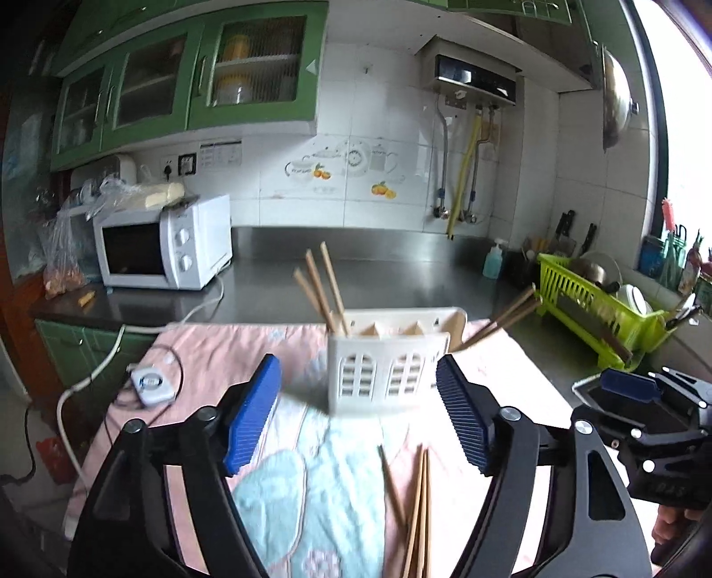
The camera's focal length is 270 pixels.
- the point at x=149, y=295 observed depth: 25.8 in
- relative depth the point at x=170, y=151 wrt the point at x=368, y=423: 17.8 in
- Euclidean distance the point at x=431, y=195 to the point at x=503, y=248: 14.5 in
- camera-to-point at x=503, y=248 distance: 39.2 in
- the point at x=431, y=195 depth (from camera): 41.5 in
- camera-to-point at x=517, y=220 distance: 38.2 in
- the point at x=401, y=159 distance from lens: 38.6 in
